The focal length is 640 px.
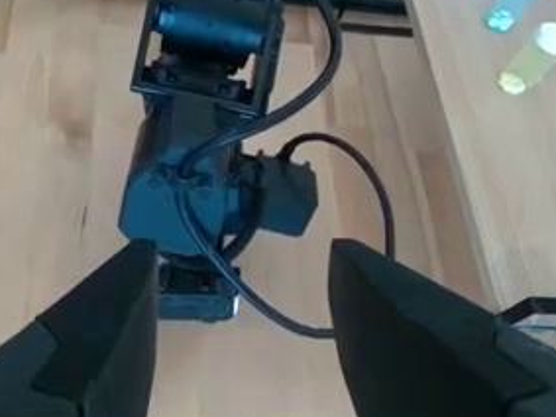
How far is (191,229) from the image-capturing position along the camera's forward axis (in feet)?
1.187

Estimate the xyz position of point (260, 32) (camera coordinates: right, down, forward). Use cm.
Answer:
(-1.1, -10.3, 36.5)

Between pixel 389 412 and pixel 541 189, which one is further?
pixel 541 189

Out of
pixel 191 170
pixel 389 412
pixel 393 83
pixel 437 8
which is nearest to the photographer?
pixel 389 412

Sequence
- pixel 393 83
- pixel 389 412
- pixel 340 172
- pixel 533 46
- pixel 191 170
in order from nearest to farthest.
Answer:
pixel 389 412
pixel 191 170
pixel 533 46
pixel 340 172
pixel 393 83

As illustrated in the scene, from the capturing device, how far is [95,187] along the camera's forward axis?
1.835 ft

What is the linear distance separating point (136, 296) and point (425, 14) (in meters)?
0.535

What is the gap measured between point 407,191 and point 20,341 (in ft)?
2.007

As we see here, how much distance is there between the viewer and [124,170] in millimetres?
575

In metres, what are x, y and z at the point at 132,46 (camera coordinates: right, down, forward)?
(-0.155, -0.172, 0.643)

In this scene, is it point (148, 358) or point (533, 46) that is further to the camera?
point (533, 46)

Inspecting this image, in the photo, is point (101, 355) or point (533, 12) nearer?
point (101, 355)

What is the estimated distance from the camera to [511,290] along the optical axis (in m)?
0.455

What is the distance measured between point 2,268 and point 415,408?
48.9 centimetres

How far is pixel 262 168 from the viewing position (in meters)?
0.436

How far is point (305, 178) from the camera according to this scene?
0.454m

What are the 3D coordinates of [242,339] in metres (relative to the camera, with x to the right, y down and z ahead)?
(-0.032, 0.108, 0.538)

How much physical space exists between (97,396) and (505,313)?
409 mm

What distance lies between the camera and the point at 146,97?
372 millimetres

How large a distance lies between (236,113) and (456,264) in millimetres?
342

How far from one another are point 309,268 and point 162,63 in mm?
279

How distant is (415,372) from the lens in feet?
0.258

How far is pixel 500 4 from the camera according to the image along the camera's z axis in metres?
0.572
